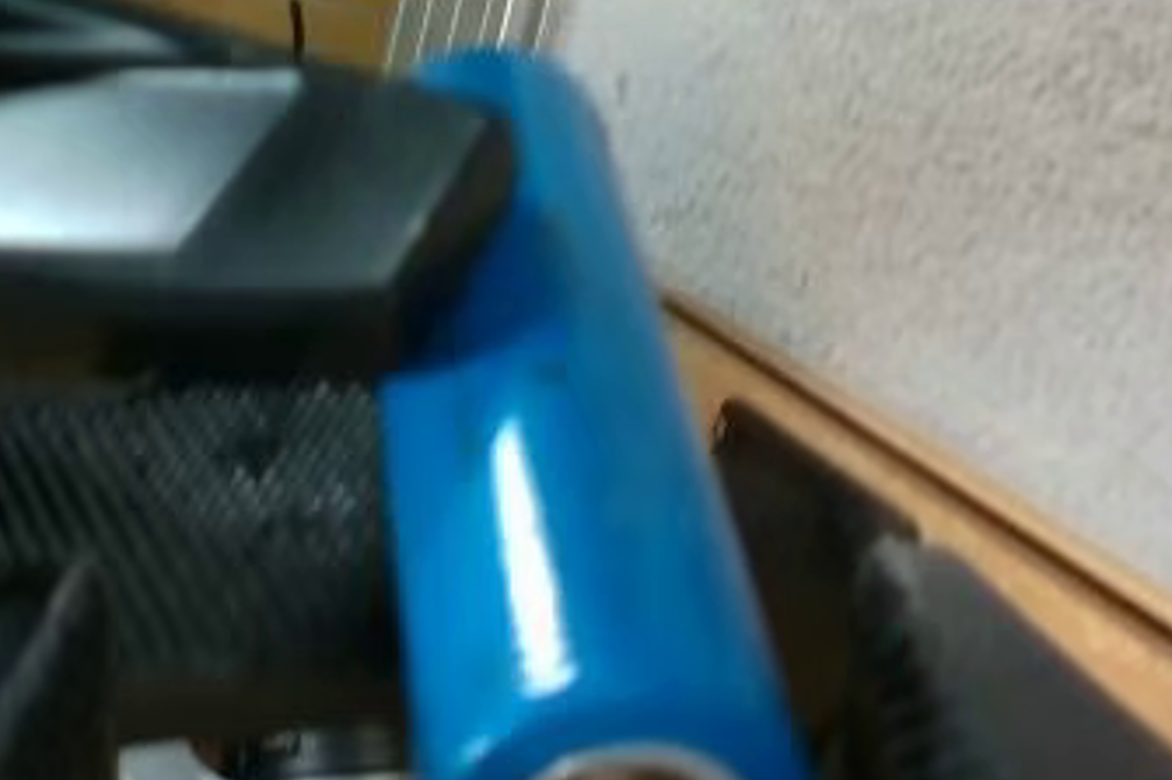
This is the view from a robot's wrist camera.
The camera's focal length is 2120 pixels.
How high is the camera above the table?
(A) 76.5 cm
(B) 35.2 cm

B

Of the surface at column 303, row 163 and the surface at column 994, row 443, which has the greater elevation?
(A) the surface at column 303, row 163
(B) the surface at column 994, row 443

A

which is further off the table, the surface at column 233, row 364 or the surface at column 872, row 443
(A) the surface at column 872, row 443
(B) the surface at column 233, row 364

B

